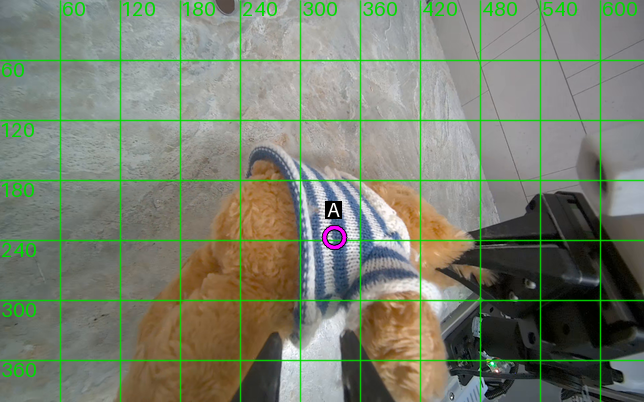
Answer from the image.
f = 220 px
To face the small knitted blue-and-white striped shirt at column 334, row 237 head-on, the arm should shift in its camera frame up.
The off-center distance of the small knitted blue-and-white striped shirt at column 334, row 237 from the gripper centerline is 0.6 inches right.
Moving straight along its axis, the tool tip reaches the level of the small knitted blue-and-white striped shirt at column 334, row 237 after 1.8 inches.
